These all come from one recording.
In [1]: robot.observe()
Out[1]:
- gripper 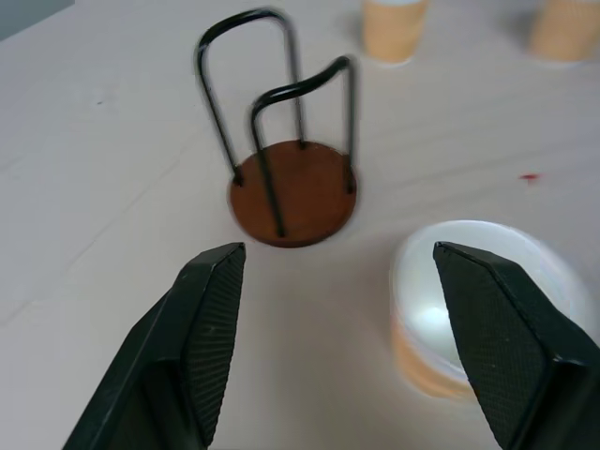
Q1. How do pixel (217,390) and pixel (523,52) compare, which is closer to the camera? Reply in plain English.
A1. Pixel (217,390) is closest.

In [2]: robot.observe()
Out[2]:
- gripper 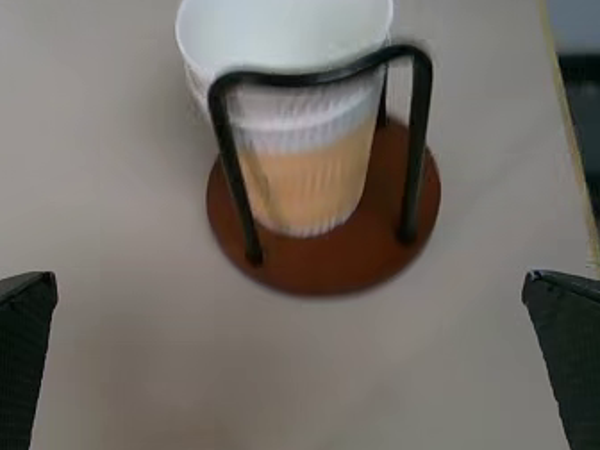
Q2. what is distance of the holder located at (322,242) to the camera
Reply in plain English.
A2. Maybe 303 mm.

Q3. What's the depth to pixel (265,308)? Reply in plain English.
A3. Pixel (265,308) sits about 299 mm away.

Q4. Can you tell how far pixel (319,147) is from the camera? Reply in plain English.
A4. The depth is 243 mm.

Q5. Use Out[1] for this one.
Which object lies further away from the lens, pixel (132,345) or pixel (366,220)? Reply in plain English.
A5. Pixel (366,220) lies farther out.

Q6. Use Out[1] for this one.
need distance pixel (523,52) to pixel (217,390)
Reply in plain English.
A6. Just about 436 mm.

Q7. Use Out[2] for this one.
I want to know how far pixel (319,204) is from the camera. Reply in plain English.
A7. Looks like 278 mm.

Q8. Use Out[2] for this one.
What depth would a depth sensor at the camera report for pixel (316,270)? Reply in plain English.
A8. Around 296 mm.

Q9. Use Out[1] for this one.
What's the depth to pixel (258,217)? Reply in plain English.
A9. Looks like 288 mm.

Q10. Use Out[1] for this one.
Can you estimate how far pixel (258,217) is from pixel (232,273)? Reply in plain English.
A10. Just about 199 mm.

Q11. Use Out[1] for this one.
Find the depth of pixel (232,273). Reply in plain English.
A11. The camera is 90 mm from pixel (232,273).

